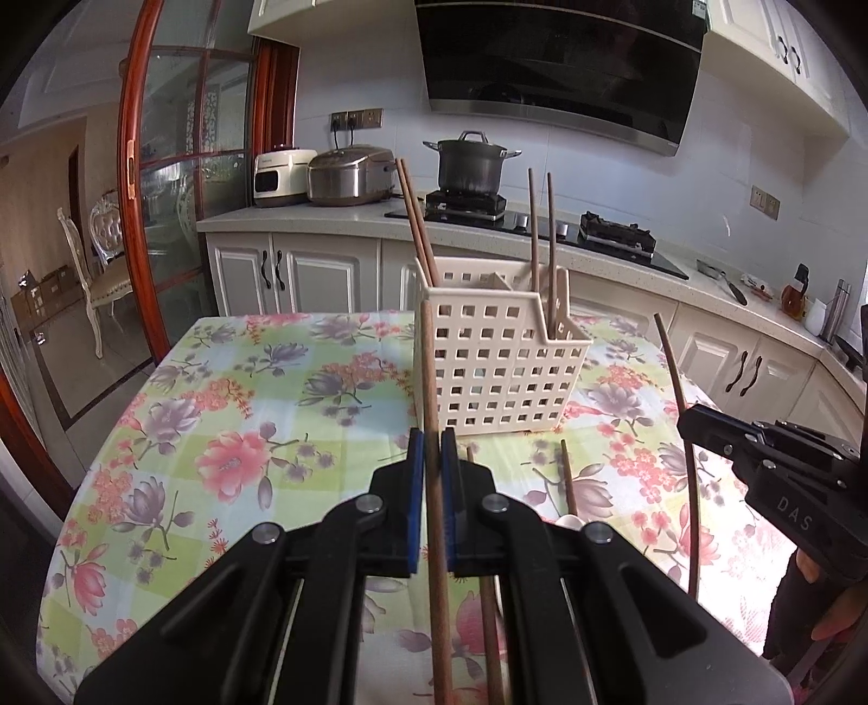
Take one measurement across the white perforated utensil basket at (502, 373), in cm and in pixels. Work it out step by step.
True span: about 16.1 cm
Opposite edges: (500, 432), (505, 260)
Apparent span = sqrt((505 - 500)^2 + (432 - 260)^2) = 172 px
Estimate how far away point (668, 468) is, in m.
0.28
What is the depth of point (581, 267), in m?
0.65
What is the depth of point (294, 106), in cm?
117.3
